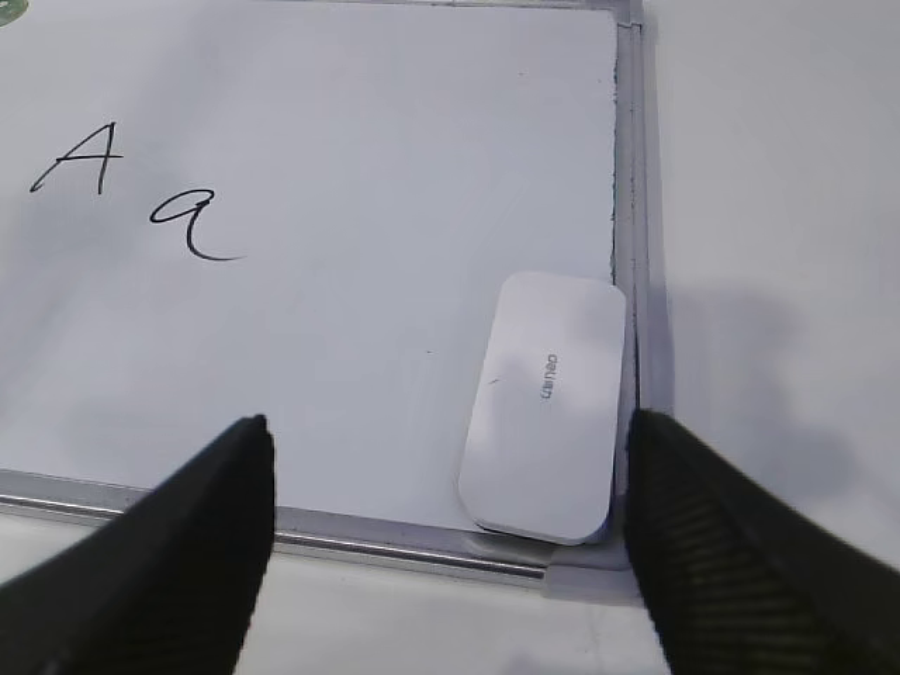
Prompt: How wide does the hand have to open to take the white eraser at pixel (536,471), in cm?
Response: Approximately 6.2 centimetres

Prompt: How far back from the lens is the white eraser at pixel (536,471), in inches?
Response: Approximately 11.4 inches

